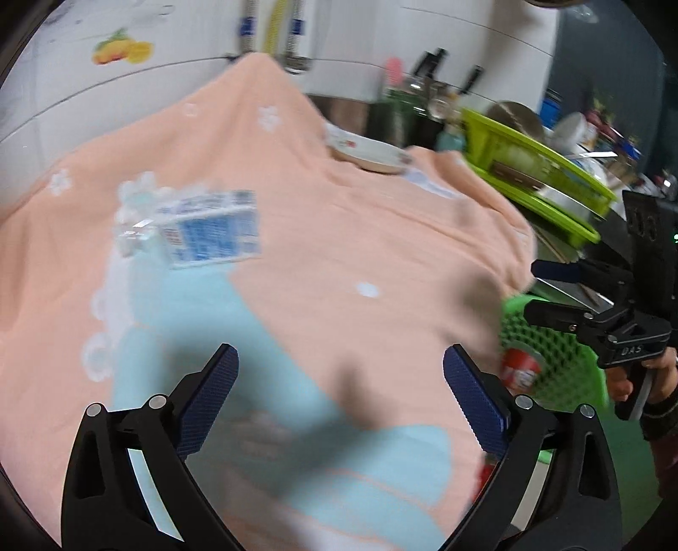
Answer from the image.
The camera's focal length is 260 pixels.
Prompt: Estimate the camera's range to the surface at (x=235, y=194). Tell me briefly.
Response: The depth is 241 mm.

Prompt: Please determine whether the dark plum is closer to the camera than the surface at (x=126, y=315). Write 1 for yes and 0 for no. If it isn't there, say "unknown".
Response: unknown

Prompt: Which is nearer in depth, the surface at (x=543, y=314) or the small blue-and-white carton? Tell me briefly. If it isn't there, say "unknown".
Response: The surface at (x=543, y=314), I think.

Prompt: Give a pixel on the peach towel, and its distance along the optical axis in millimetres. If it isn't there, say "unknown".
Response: (x=360, y=237), 321 mm

